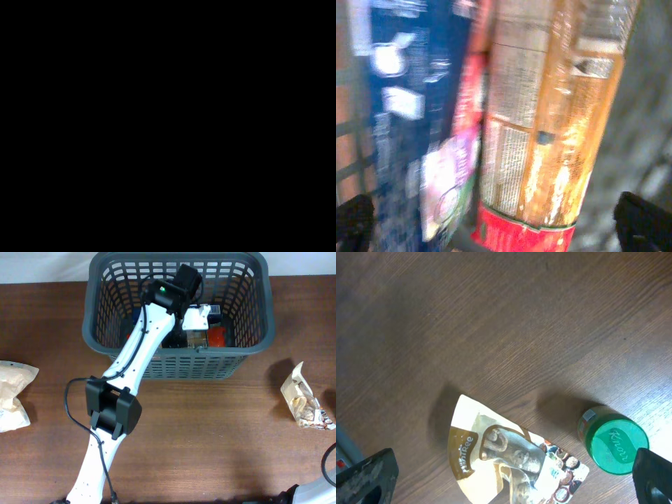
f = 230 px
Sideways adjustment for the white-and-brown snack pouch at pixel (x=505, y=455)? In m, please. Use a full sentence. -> With respect to the gripper tips, the lateral displacement of the white-and-brown snack pouch at pixel (x=505, y=455) is 0.018 metres left.
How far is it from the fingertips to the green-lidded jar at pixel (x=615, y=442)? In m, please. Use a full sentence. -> From the fingertips, the distance to the green-lidded jar at pixel (x=615, y=442) comes to 0.198 metres.
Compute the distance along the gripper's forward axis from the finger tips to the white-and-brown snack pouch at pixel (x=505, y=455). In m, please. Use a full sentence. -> The gripper's remaining advance to be level with the white-and-brown snack pouch at pixel (x=505, y=455) is 0.167 metres.
